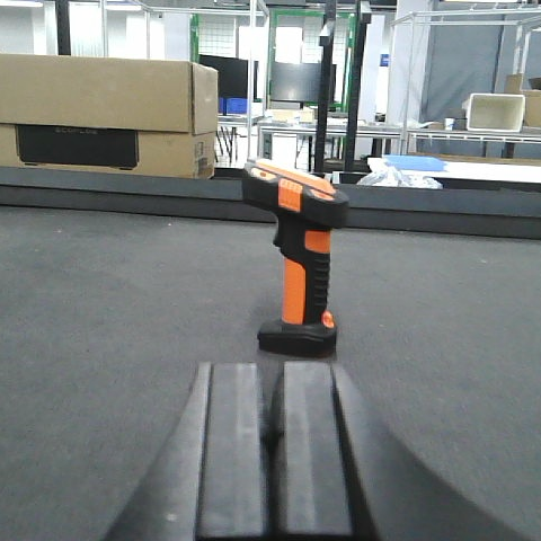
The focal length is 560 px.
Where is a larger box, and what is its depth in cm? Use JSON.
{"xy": [140, 117], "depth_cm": 104.9}
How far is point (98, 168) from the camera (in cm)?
109.0
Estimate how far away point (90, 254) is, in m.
0.839
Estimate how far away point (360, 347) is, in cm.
55.7
